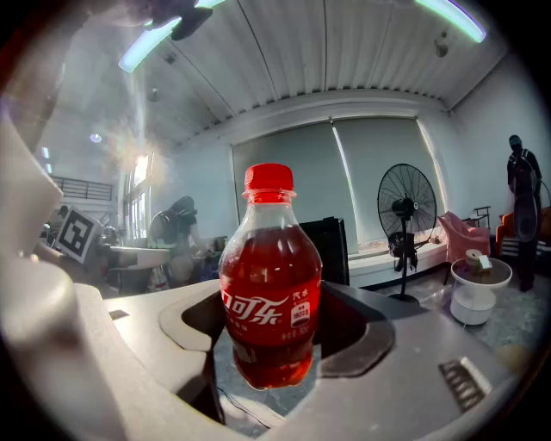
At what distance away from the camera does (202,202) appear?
195.2cm

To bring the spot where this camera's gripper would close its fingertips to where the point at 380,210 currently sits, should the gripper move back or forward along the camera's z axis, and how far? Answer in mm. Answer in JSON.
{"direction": "forward", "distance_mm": 802}

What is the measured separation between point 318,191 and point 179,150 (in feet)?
9.256

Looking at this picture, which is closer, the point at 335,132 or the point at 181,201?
the point at 335,132

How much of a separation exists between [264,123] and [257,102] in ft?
1.127

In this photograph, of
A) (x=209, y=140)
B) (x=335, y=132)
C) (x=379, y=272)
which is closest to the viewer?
(x=379, y=272)

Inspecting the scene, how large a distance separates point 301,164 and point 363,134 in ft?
3.643

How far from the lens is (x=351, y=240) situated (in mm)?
1618

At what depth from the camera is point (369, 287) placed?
1358mm

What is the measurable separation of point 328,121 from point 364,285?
2.445m

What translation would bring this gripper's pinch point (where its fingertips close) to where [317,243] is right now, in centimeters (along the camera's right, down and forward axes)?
(32.6, 14.6, 86.3)

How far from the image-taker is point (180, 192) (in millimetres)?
2106

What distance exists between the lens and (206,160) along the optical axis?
1.976m

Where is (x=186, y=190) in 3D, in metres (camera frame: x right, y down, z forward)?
(-1.639, -0.492, 2.064)

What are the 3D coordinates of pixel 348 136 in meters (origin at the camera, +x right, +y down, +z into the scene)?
(1.091, -1.231, 1.625)

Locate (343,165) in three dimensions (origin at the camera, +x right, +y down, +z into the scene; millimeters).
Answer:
(951, -739, 1652)

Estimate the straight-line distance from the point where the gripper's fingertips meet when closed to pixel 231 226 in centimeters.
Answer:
183.5

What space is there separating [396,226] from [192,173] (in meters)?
2.995

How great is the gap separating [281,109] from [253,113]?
1.451 ft

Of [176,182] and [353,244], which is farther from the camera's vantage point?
[176,182]

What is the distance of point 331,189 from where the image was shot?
5.559ft

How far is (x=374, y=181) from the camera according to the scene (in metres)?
1.543

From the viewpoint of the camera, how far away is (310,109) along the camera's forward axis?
1.592 meters

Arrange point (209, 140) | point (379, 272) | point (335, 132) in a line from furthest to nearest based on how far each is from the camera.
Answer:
point (209, 140), point (335, 132), point (379, 272)

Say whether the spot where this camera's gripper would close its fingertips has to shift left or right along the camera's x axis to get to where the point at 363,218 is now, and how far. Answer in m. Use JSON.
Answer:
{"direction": "right", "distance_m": 1.208}

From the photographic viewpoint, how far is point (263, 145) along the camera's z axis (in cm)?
194.1

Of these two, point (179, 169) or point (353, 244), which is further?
point (179, 169)
